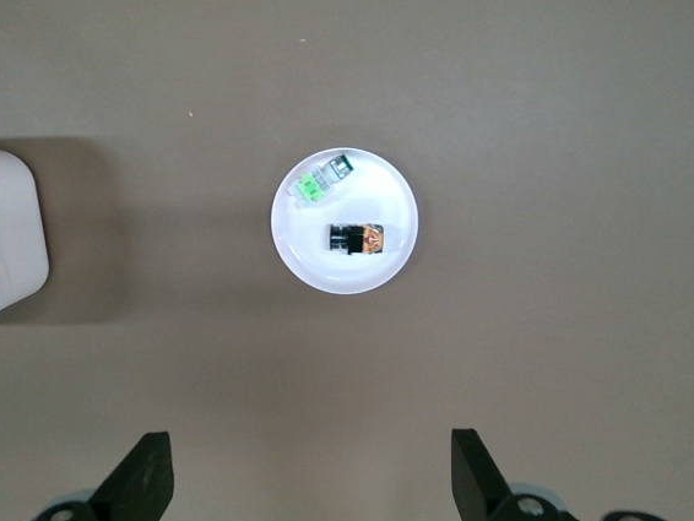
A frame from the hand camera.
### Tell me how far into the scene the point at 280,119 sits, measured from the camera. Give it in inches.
about 23.5 in

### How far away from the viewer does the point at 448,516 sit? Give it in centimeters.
about 69.2 cm

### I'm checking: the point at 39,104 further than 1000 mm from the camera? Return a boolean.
false

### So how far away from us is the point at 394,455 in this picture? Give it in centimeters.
about 67.8 cm

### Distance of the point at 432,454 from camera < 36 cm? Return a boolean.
false

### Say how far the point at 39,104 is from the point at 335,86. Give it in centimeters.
about 38.8 cm

